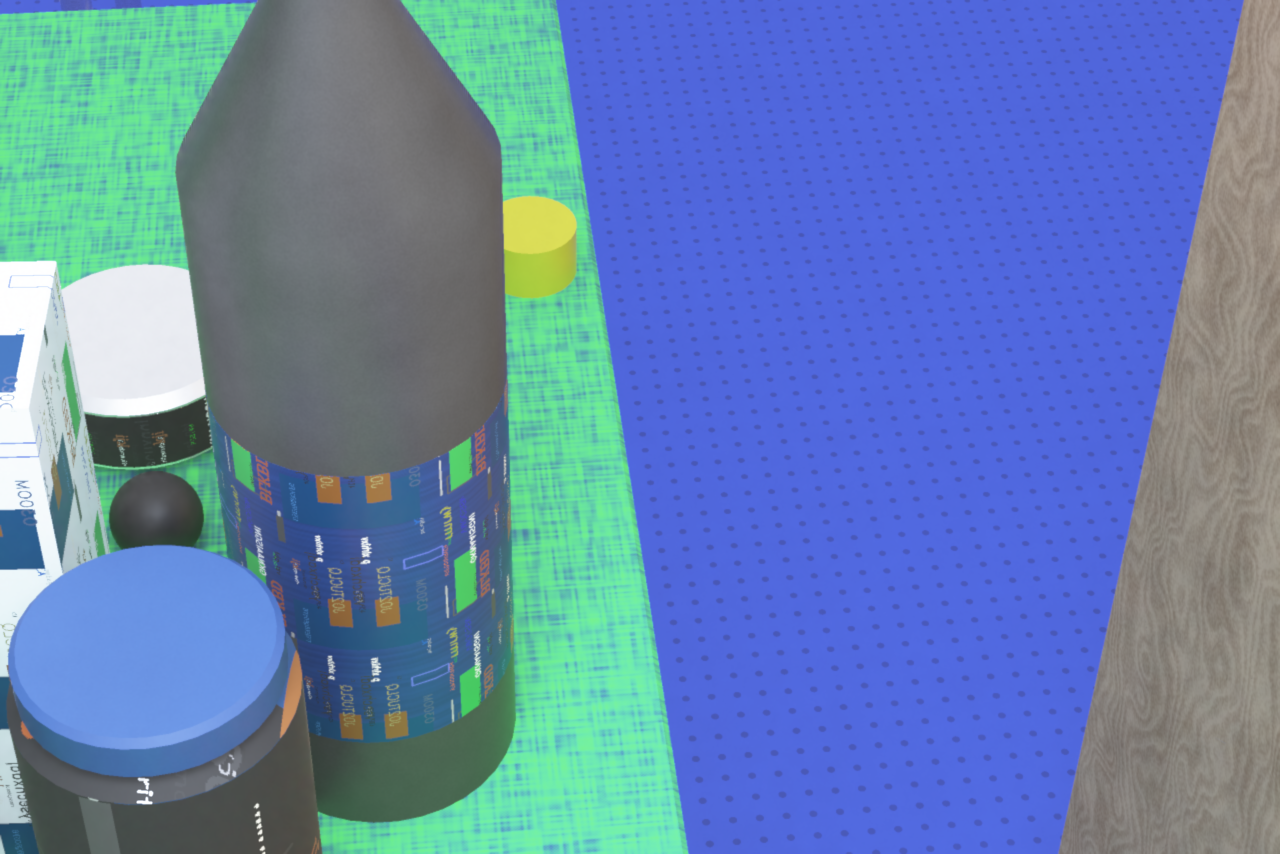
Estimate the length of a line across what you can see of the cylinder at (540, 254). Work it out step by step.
Physical size: about 4.2 cm
Endpoints: (540, 197), (540, 297)
Apparent size = 297 - 197 = 100 px
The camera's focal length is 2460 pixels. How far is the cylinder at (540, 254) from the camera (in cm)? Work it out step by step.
Distance from the camera = focal length * physical size / apparent size = 2460 * 4.2 / 100 = 103.3 cm
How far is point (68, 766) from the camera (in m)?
0.63
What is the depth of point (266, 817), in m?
0.66
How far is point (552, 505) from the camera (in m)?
0.90
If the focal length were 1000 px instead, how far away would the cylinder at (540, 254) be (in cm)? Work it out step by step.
Distance from the camera = focal length * physical size / apparent size = 1000 * 4.2 / 100 = 42.0 cm
